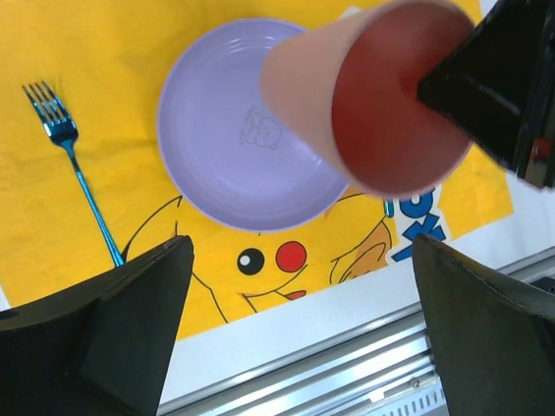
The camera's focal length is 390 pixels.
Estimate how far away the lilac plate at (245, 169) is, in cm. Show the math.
True size ≈ 19.2 cm
Edge pixels: (214, 29), (271, 230)
Apparent size = √((271 − 214)² + (230 − 29)²) = 209 px
Distance from the camera = focal length × true size / apparent size = 390 × 19.2 / 209 = 35.8 cm
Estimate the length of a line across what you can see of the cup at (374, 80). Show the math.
True size ≈ 8.6 cm
Edge pixels: (351, 14), (415, 194)
Apparent size = √((415 − 351)² + (194 − 14)²) = 191 px
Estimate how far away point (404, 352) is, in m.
0.479
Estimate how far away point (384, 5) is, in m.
0.147
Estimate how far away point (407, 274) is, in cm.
46.0
